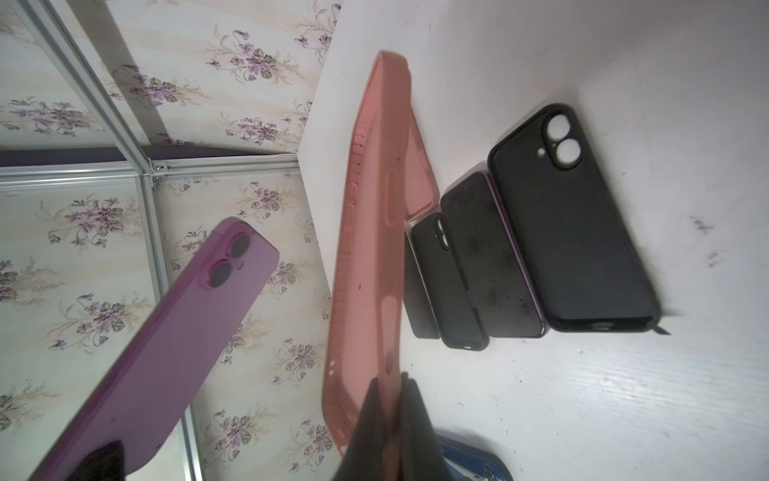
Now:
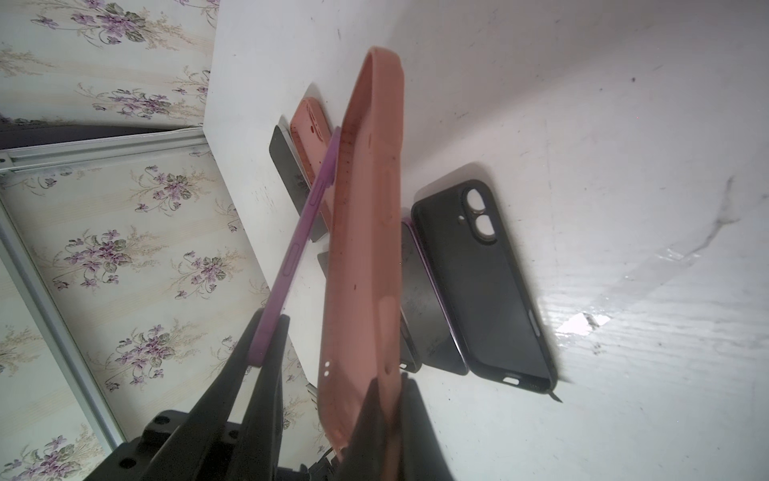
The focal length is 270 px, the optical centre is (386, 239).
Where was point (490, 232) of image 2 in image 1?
[574, 157]
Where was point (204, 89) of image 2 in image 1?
[305, 119]
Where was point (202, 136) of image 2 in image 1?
[295, 161]
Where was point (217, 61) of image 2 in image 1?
[320, 91]
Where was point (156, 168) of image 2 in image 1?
[257, 184]
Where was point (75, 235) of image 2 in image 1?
[192, 228]
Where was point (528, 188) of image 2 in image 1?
[615, 97]
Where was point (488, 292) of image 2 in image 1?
[570, 225]
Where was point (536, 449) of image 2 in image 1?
[637, 427]
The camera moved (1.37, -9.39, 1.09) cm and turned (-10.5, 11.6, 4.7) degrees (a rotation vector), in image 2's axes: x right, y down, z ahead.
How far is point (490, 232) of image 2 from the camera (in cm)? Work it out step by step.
In image 1: (574, 157)
Lens distortion: small
Without the rotation = (574, 157) rotated by (10.5, -11.6, -4.7) degrees = (504, 99)
Disparity in y = 99 − 232 = -133 px
Pixels from centre = 99 − 239 = -140 px
Depth = (focal length × move down − pixels from centre × move ahead) ÷ disparity = (270 × (-9.39) − (-140) × 1.09) ÷ (-133) = (-2535.3 − (-152.6)) ÷ (-133) = -2382.7 ÷ (-133) = 17.9 cm
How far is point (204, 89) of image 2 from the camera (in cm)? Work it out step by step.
In image 1: (305, 119)
Lens distortion: small, but non-square pixels can throw off triangulation
Estimated depth ≈ 58.7 cm
